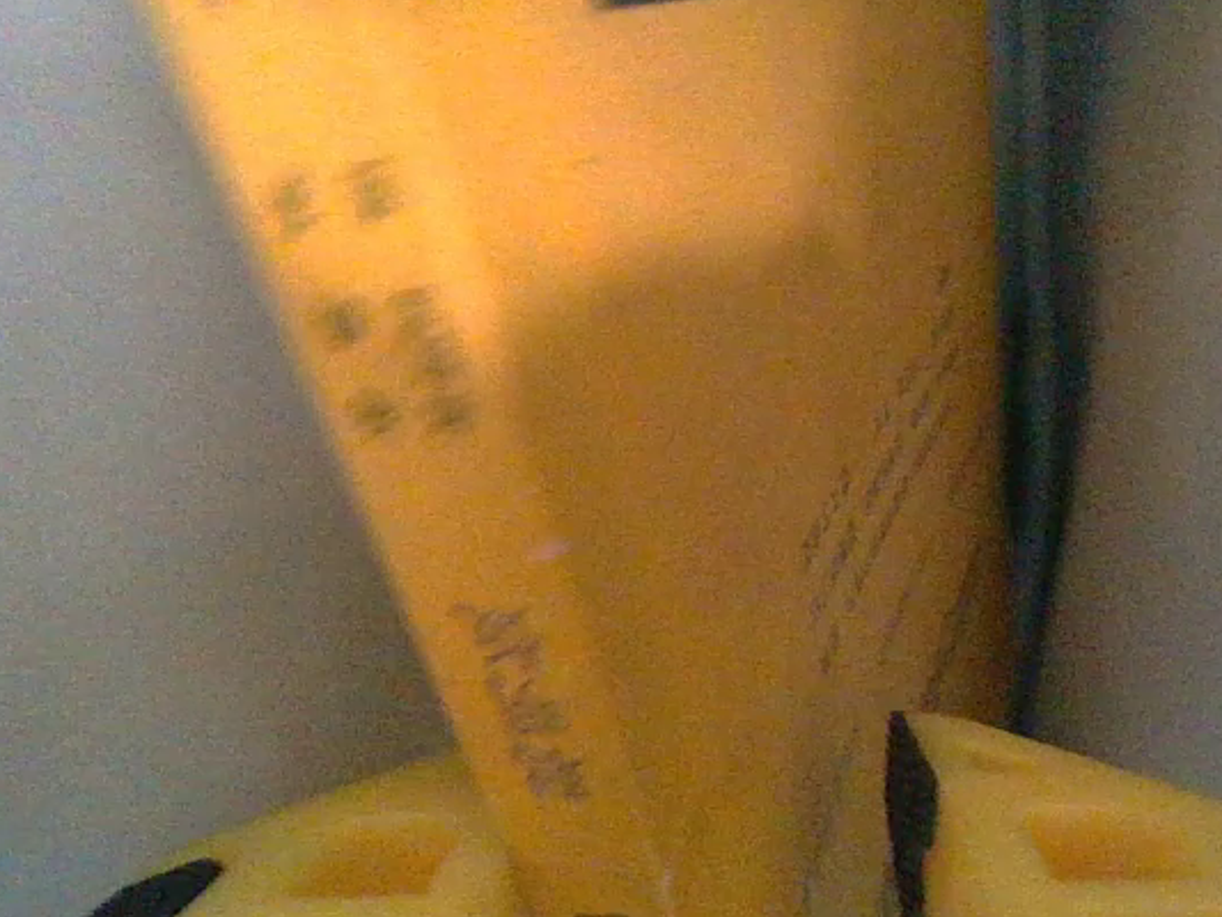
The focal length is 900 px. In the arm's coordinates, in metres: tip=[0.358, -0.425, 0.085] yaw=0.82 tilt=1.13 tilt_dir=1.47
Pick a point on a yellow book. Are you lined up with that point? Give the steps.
Yellow book: at (672, 338)
Where the gripper would land if lowered straight down: (745, 754)
Offset right in the picture ≈ -0.024 m
Offset up in the picture ≈ 0.039 m
Picture right, in the arm's axes = (cos(yaw), sin(yaw)) = (cos(0.82), sin(0.82)) = (0.682, 0.731)
Picture up, in the arm's axes = (-sin(yaw), cos(yaw)) = (-0.731, 0.682)
Move = offset right × picture right + offset up × picture up = -0.024 × (0.682, 0.731) + 0.039 × (-0.731, 0.682) = (-0.045, 0.009) m
Goal = tip + move = (0.358, -0.425) + (-0.045, 0.009) = (0.313, -0.416) m
Length of the move = √((-0.045)² + 0.009²) = 0.046 m
Lined up (within 0.02 m)? 0.046 ≥ 0.02, so no
